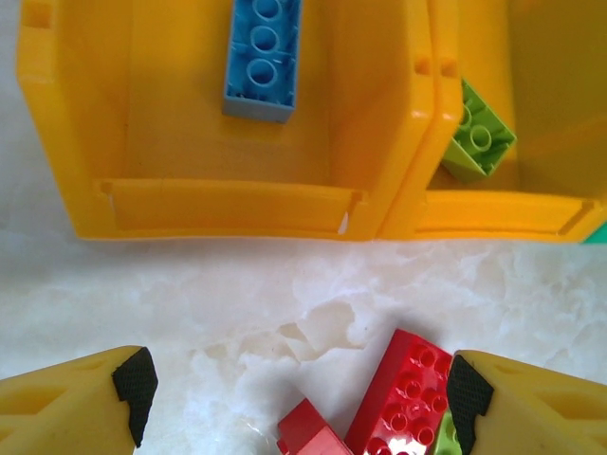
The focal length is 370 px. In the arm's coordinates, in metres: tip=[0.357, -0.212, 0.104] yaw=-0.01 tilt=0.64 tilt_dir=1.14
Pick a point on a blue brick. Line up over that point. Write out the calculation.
Blue brick: pixel (261, 62)
Spot straight below the gripper: (246, 323)
Error right in the image ≈ 0.000 m
Error up in the image ≈ 0.118 m
Image right, in the arm's axes = (cos(yaw), sin(yaw)) = (cos(-0.01), sin(-0.01)) = (1.000, -0.010)
Image up, in the arm's axes = (-sin(yaw), cos(yaw)) = (0.010, 1.000)
Move = error right × image right + error up × image up = 0.000 × (1.000, -0.010) + 0.118 × (0.010, 1.000) = (0.001, 0.118) m
Target = tip + move = (0.357, -0.212) + (0.001, 0.118) = (0.358, -0.094) m
Distance to move = √(0.001² + 0.118²) = 0.118 m
Lined up before moving (within 0.02 m)? 0.118 ≥ 0.02, so no
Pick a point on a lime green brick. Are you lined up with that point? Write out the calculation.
Lime green brick: pixel (477, 140)
Spot straight below the gripper: (246, 323)
Error right in the image ≈ 0.119 m
Error up in the image ≈ 0.095 m
Image right, in the arm's axes = (cos(yaw), sin(yaw)) = (cos(-0.01), sin(-0.01)) = (1.000, -0.010)
Image up, in the arm's axes = (-sin(yaw), cos(yaw)) = (0.010, 1.000)
Move = error right × image right + error up × image up = 0.119 × (1.000, -0.010) + 0.095 × (0.010, 1.000) = (0.120, 0.094) m
Target = tip + move = (0.357, -0.212) + (0.120, 0.094) = (0.477, -0.118) m
Distance to move = √(0.120² + 0.094²) = 0.152 m
Lined up (within 0.02 m)? 0.152 ≥ 0.02, so no
